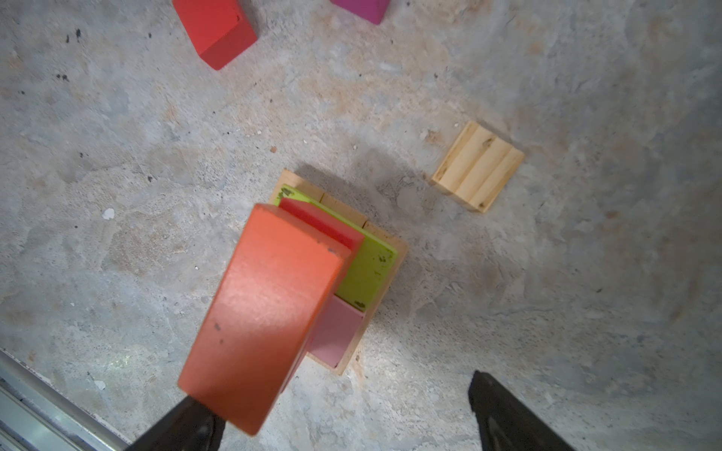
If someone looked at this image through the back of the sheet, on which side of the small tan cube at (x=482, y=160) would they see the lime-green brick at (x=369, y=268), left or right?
right

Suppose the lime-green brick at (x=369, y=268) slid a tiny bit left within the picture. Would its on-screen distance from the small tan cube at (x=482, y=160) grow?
yes

